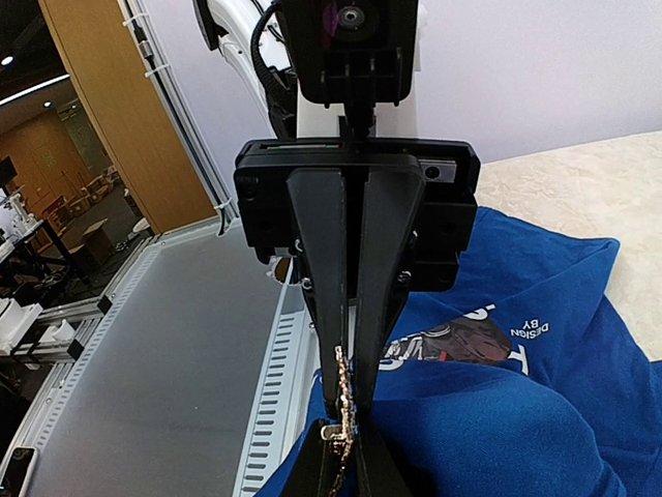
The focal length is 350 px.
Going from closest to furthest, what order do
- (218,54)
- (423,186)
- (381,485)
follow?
(381,485)
(423,186)
(218,54)

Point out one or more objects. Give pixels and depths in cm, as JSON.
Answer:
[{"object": "blue T-shirt", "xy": [497, 414], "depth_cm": 10.4}]

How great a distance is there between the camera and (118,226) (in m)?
3.44

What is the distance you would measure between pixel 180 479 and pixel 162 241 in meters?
0.56

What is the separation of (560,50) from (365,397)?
646 millimetres

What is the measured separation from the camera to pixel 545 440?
0.307 ft

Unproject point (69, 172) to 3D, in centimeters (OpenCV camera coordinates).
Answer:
(-382.6, -111.8, 402.2)

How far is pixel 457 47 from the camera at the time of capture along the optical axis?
0.47 metres

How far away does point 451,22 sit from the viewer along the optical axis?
1.484 ft

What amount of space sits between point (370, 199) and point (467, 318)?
0.668 ft

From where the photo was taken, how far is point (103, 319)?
0.53 m

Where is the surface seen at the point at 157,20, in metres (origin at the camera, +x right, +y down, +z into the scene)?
(-0.297, -0.386, 0.455)

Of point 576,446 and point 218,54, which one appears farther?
point 218,54

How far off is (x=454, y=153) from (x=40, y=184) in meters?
5.34

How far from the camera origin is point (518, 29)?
44.3 cm

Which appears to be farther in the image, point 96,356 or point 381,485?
point 96,356

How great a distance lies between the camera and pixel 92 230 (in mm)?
2881

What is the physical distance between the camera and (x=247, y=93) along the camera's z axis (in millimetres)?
537
